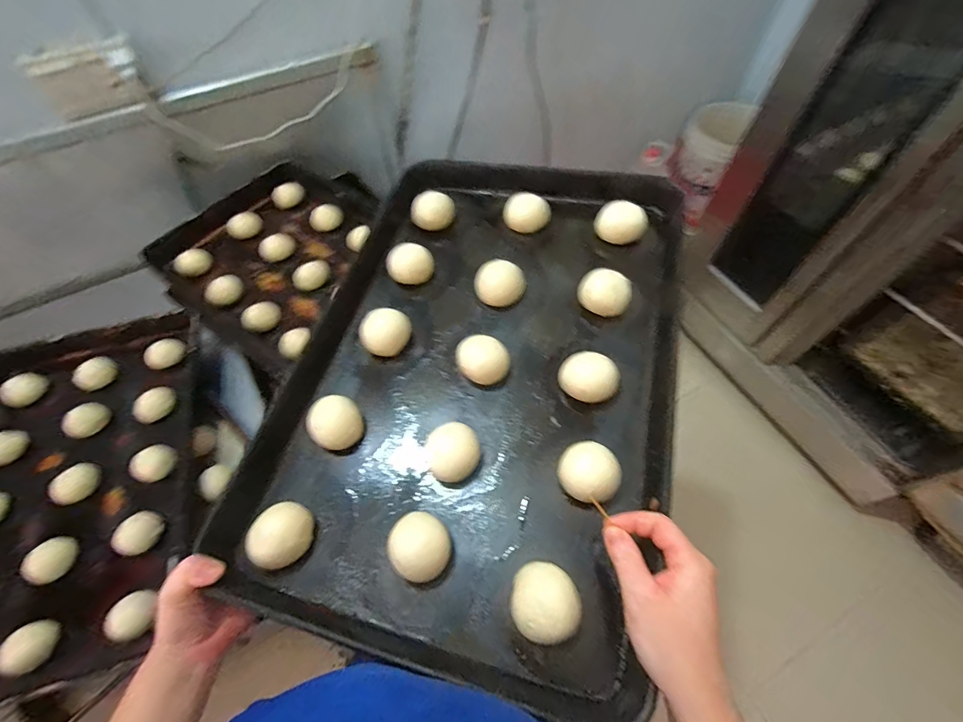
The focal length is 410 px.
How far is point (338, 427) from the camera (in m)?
0.43
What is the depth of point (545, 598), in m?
0.33
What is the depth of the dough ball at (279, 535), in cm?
39.2
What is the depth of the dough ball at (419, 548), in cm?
37.8
